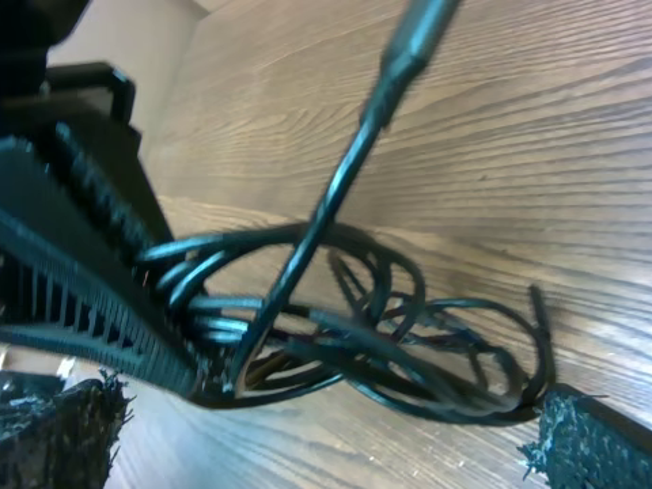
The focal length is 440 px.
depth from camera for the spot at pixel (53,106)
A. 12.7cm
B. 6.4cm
A
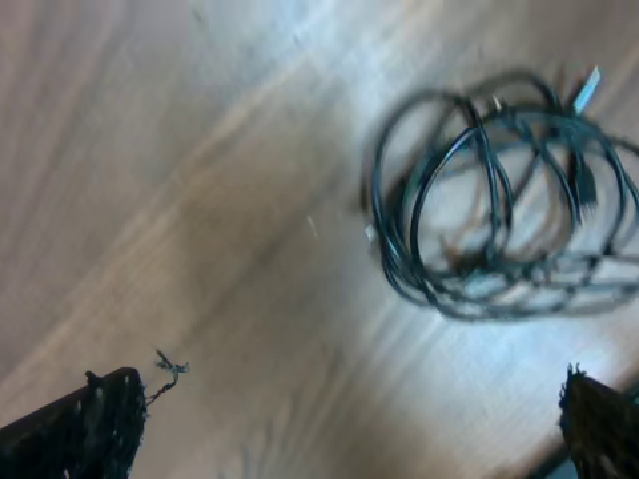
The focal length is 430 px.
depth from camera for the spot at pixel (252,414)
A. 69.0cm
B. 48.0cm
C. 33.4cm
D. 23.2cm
C
